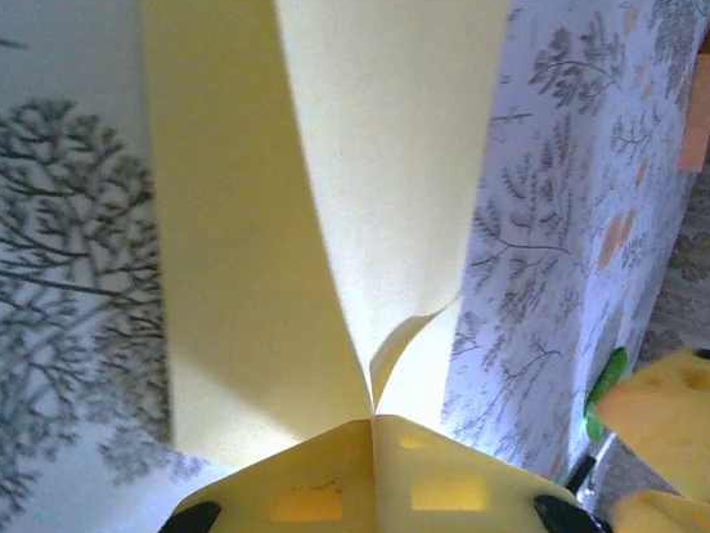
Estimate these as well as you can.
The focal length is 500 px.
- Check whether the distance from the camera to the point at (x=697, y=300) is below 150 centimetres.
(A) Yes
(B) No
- (A) Yes
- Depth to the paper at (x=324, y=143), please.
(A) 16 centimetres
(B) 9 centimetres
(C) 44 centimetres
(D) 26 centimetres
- (B) 9 centimetres
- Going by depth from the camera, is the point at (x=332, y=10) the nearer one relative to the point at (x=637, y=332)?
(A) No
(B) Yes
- (B) Yes
